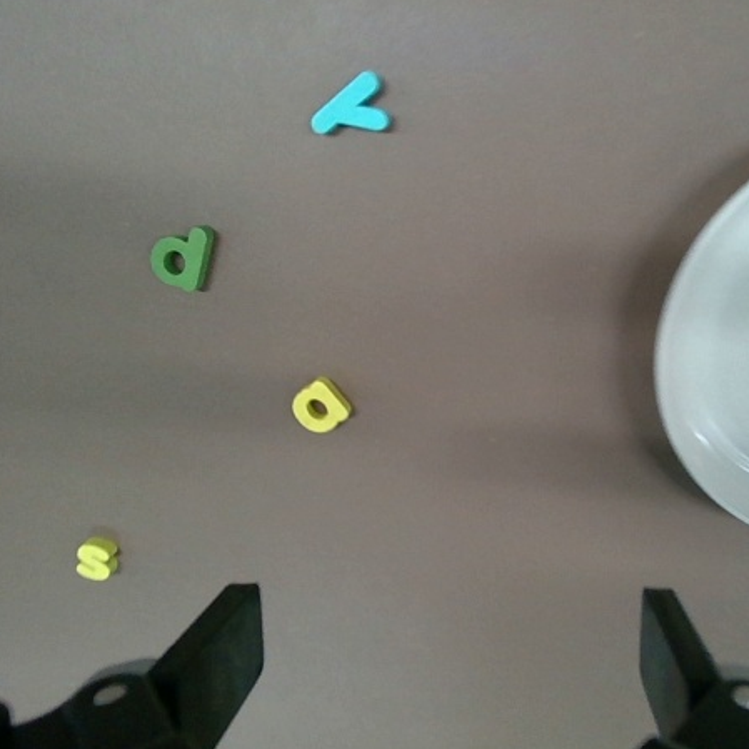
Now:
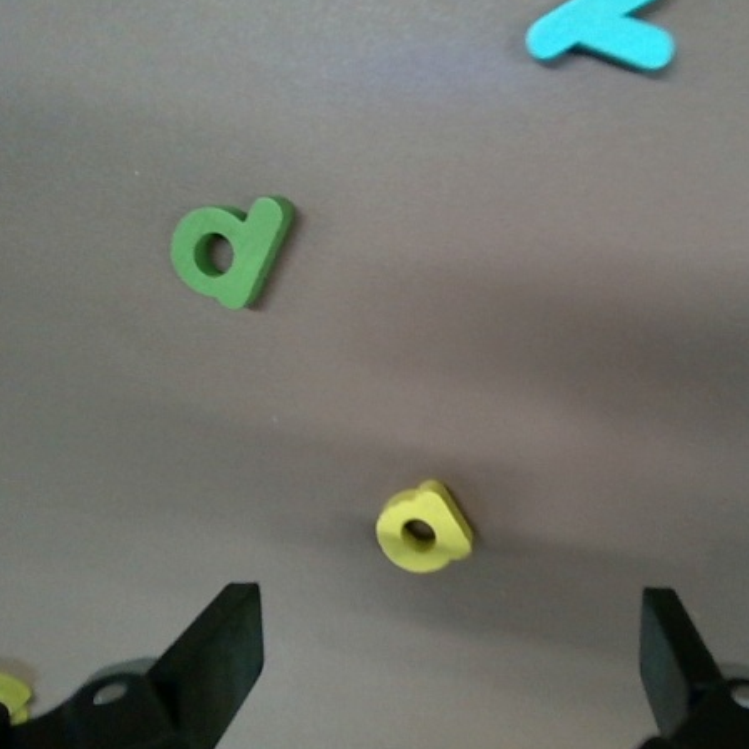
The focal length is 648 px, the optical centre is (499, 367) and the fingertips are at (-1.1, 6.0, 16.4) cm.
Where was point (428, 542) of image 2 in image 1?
[323, 412]
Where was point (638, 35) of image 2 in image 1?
[368, 114]
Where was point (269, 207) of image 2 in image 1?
[198, 232]
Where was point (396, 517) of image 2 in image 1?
[302, 399]
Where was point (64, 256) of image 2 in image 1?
[92, 273]
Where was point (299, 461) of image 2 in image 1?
[243, 375]
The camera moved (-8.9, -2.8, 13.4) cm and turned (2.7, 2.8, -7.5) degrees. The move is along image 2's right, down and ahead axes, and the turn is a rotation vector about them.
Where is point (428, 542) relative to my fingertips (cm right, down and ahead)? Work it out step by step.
In image 1: (323, 412)
Lens distortion: small
Without the rotation = (323, 412) rotated by (-2.7, -2.8, 7.5) degrees = (281, 418)
Parallax in x = 281 - 428 = -147 px
Pixels from centre = 281 - 499 = -218 px
Depth = (focal length * move right - pixels from centre * move ahead) / parallax = (648 * (-8.9) - (-218) * 13.4) / (-147) = (-5767.2 - (-2921.2)) / (-147) = -2846 / (-147) = 19.4 cm
Right of the camera = (x - centre x) * depth / focal length = (428 - 499) * 19.4 / 648 = -2.1 cm
Down from the camera = (y - centre y) * depth / focal length = (542 - 367) * 19.4 / 648 = 5.2 cm
From the fingertips = (right, down, depth) - fingertips = (-2.1, 5.2, 19.4) - (-1.1, 6.0, 16.4) = (-1.0, -0.8, 3.0) cm
Would the fingertips close on that exact spot? no
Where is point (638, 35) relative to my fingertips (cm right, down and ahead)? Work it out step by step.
In image 1: (368, 114)
Lens distortion: small
Without the rotation = (368, 114) rotated by (-2.7, -2.8, 7.5) degrees = (369, 129)
Parallax in x = 369 - 638 = -269 px
Pixels from centre = 369 - 499 = -130 px
Depth = (focal length * move right - pixels from centre * move ahead) / parallax = (648 * (-8.9) - (-130) * 13.4) / (-269) = (-5767.2 - (-1742)) / (-269) = -4025.2 / (-269) = 15.0 cm
Right of the camera = (x - centre x) * depth / focal length = (638 - 499) * 15.0 / 648 = 3.2 cm
Down from the camera = (y - centre y) * depth / focal length = (35 - 367) * 15.0 / 648 = -7.7 cm
From the fingertips = (right, down, depth) - fingertips = (3.2, -7.7, 15.0) - (-1.1, 6.0, 16.4) = (4.3, -13.7, -1.4) cm
Would the fingertips close on that exact spot? no
